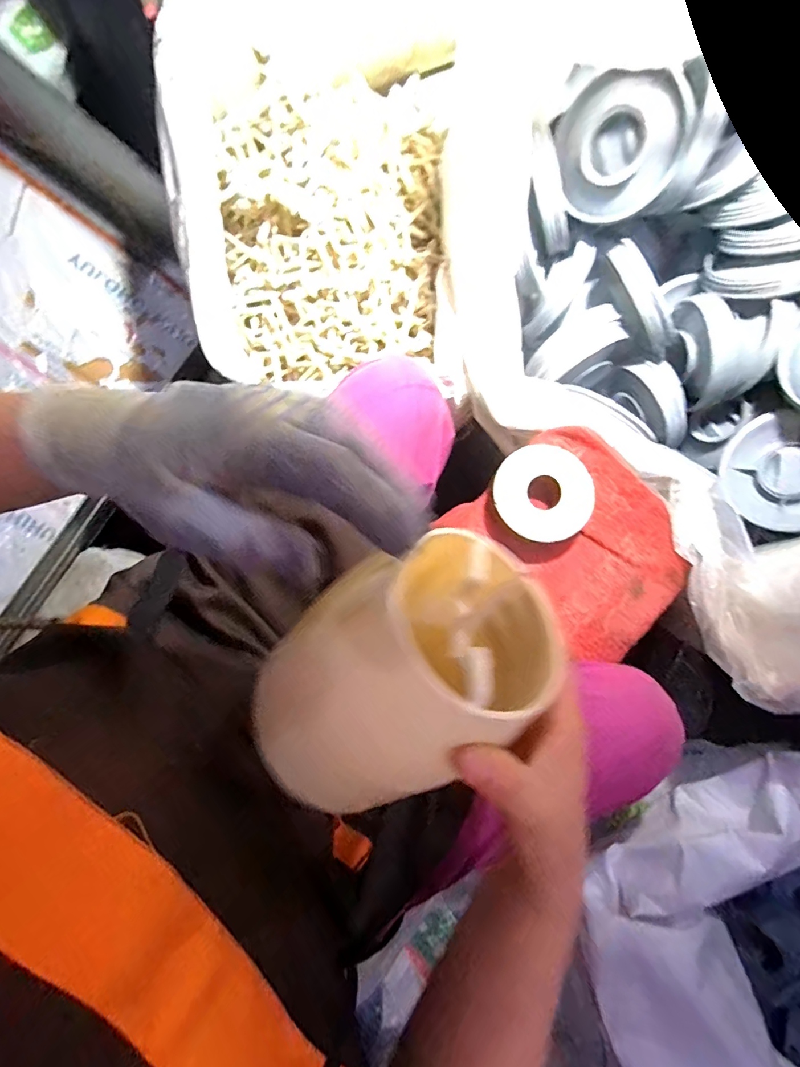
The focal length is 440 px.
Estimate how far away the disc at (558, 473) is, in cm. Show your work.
Edges: (491, 493), (595, 493)
Physical span ≈ 10.9 cm
Span in the image = 595 - 491 = 104 px
Distance from the camera = focal length · physical span / span in the image = 440 · 10.9 / 104 = 46.1 cm
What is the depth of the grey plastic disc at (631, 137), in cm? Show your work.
Edges: (617, 68), (617, 222)
Physical span ≈ 17.1 cm
Span in the image = 222 - 68 = 154 px
Distance from the camera = focal length · physical span / span in the image = 440 · 17.1 / 154 = 48.9 cm
